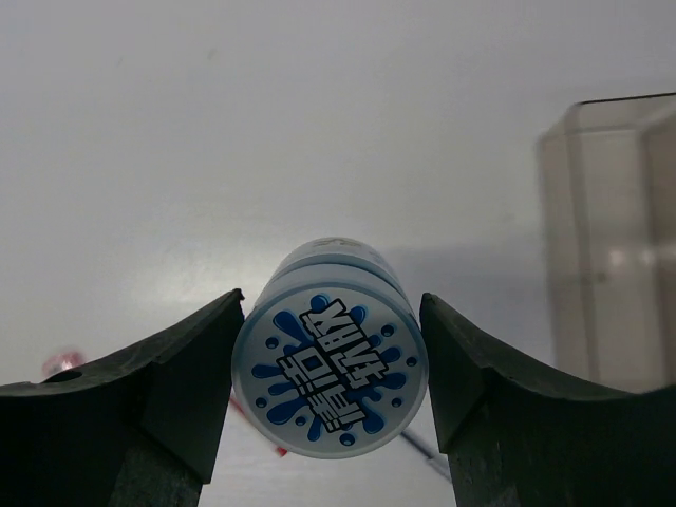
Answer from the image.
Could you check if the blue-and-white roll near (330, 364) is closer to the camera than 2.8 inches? no
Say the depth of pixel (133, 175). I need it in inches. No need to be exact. 14
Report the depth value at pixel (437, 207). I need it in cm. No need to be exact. 32
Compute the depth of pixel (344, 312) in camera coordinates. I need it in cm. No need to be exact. 13
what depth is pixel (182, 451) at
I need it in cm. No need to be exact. 9
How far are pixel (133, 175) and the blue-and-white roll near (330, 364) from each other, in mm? 292
